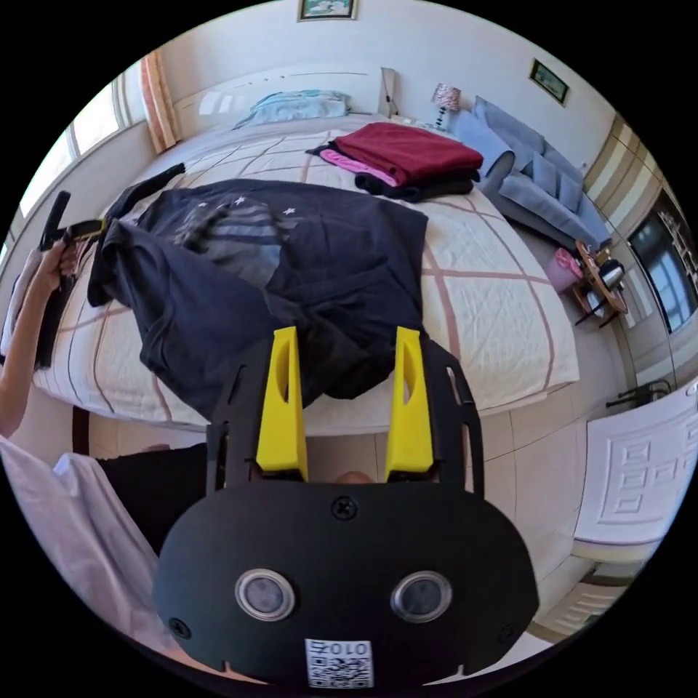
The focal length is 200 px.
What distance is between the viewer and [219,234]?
240mm

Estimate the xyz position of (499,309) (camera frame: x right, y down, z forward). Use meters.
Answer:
(0.202, -0.060, 0.222)

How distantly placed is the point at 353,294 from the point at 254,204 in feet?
0.809

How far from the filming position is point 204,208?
0.266m

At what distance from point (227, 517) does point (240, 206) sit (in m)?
0.399

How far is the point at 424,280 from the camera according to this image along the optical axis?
230 mm

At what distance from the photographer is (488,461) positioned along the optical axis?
2.339 feet

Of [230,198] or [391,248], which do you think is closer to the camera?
[391,248]

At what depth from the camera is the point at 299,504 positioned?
4.4cm

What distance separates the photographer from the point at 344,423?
21.6cm

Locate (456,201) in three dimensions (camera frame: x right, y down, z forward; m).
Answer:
(0.237, -0.333, 0.329)

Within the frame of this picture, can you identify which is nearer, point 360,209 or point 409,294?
point 409,294

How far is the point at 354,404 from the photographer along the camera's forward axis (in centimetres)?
21.0

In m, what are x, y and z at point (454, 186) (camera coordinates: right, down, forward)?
(0.236, -0.370, 0.319)

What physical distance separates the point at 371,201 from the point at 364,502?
35.3 cm

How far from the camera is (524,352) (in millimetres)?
212

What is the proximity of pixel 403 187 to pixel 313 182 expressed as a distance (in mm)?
188

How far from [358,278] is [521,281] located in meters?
0.273

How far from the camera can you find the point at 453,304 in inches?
8.68

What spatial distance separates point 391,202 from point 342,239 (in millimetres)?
115
